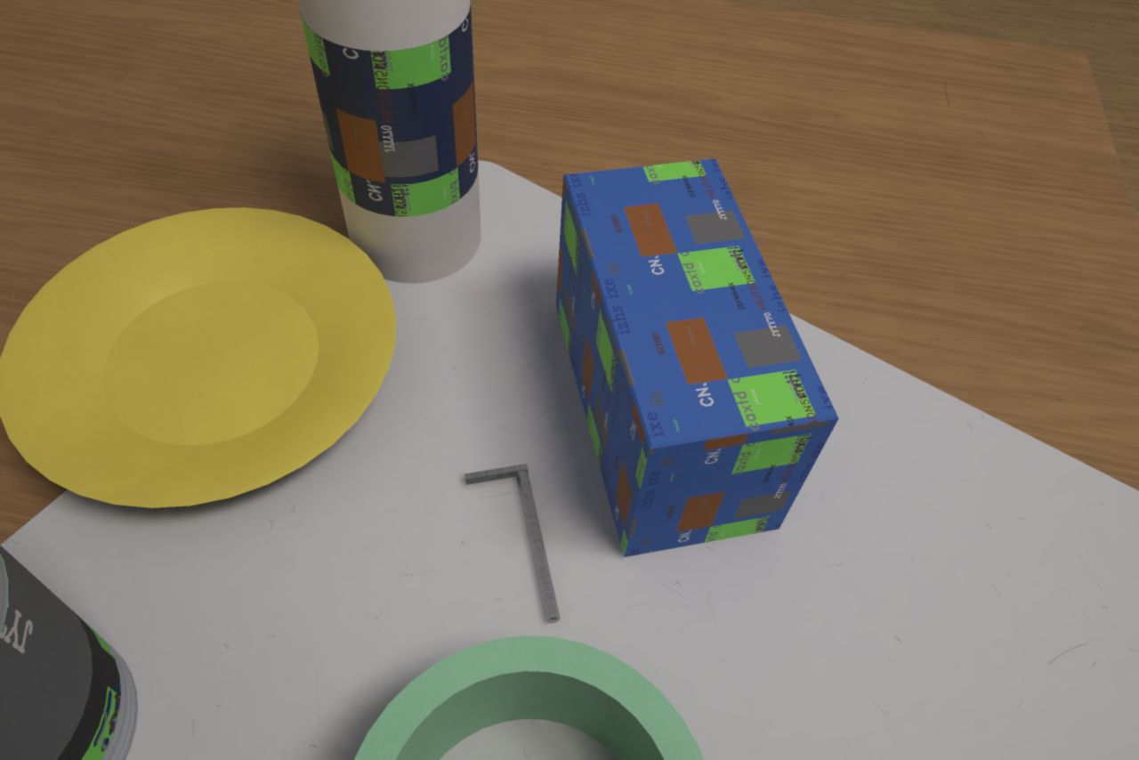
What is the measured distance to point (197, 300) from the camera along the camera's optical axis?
367 mm

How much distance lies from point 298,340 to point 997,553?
0.28 metres

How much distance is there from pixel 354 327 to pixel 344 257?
1.46 inches

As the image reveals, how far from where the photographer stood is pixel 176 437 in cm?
32.7

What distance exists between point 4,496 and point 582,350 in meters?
0.22

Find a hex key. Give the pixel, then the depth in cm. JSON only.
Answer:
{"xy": [531, 529], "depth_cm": 31.1}

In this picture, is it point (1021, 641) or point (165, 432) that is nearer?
point (1021, 641)

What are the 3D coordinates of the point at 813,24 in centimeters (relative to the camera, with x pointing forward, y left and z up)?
(52.6, -14.9, 21.6)

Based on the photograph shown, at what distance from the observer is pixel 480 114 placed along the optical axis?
1.507ft

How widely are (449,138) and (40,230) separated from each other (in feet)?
0.68

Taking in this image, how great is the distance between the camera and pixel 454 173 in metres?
0.35

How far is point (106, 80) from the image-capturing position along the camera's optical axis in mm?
461

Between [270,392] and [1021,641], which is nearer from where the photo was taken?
[1021,641]

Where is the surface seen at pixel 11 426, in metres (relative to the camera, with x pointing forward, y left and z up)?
(0.312, 0.201, -0.017)

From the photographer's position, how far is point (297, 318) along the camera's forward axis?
36.4cm

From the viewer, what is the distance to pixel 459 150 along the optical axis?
0.34 meters

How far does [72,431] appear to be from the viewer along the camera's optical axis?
31.8 centimetres

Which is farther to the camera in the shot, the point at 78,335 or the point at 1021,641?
the point at 78,335

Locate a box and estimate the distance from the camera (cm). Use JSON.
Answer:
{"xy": [683, 357], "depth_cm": 27.0}
